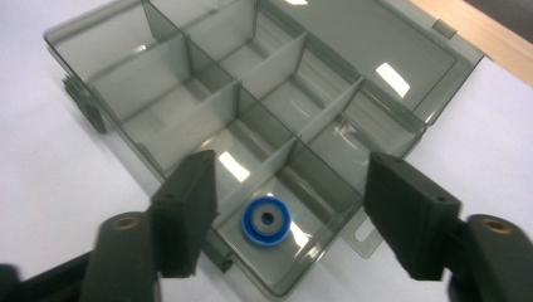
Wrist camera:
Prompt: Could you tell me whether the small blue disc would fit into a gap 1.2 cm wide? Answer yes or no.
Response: No

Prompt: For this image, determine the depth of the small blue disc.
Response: 16.2 cm

